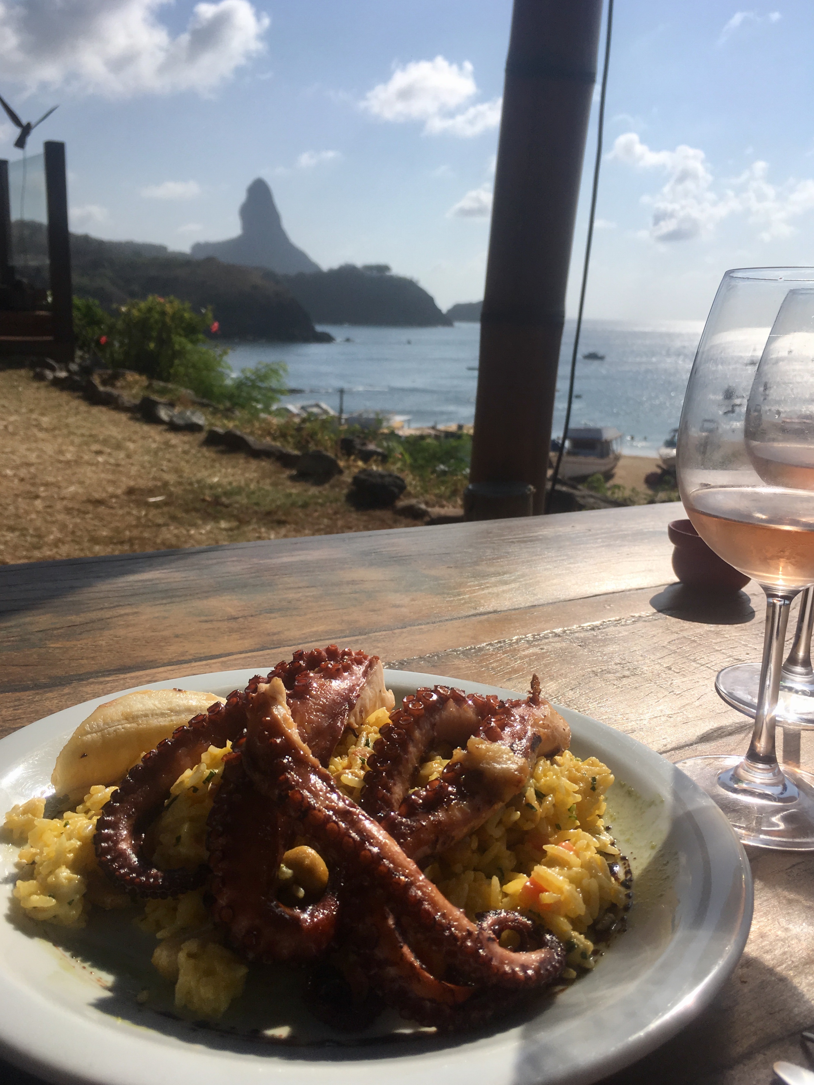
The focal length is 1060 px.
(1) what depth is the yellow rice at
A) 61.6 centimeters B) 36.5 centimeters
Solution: B)
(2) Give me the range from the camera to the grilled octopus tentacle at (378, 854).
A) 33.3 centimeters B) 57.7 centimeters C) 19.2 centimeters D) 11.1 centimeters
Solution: A)
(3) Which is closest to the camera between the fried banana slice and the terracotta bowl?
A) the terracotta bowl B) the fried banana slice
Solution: B)
